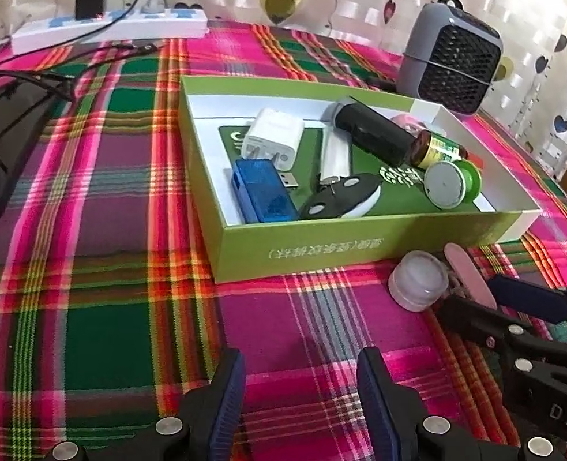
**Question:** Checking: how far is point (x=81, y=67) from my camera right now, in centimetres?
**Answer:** Approximately 28.0 centimetres.

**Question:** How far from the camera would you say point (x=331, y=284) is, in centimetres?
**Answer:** It's 16.8 centimetres away.

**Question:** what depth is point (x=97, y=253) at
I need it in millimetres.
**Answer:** It's 149 millimetres away.

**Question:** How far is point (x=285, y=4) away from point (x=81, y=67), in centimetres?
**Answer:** Roughly 33.7 centimetres in a straight line.

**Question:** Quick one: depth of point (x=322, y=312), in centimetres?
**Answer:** Point (x=322, y=312) sits about 15.6 centimetres away.

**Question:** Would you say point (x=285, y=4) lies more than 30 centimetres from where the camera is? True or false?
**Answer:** true

